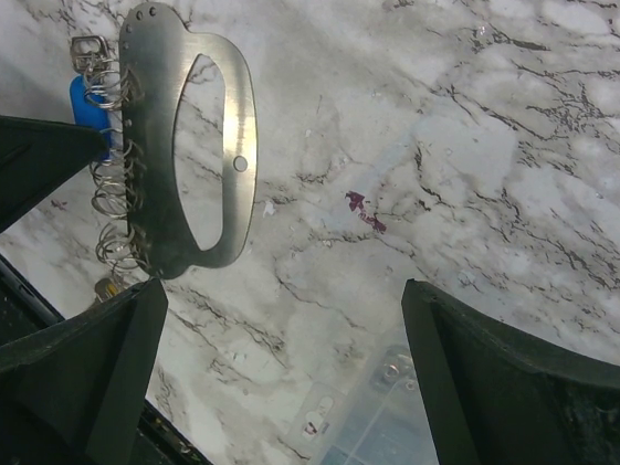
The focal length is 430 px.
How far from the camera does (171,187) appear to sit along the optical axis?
243mm

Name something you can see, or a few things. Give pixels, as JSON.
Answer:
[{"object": "keyring", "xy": [187, 145]}]

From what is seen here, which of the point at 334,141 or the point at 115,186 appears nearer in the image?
the point at 334,141

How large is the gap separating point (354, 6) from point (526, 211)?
11.4cm

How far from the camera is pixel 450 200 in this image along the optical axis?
0.633 ft

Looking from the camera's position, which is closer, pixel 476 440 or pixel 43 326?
pixel 476 440

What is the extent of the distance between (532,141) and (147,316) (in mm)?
159

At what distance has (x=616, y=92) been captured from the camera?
16.2 cm

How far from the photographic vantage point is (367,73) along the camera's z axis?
0.626 feet

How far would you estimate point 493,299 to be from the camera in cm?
19.8

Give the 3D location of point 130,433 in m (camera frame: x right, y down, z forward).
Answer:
(-0.050, 0.056, 0.118)

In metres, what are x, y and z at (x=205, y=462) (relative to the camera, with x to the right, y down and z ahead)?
(-0.074, 0.161, 0.298)

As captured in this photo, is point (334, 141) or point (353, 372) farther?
point (353, 372)

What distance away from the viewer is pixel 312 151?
20.9cm

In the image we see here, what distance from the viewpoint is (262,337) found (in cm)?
24.8

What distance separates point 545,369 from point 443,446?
0.163 ft

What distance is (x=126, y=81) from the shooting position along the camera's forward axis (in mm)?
235

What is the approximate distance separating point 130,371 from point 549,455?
0.329 feet
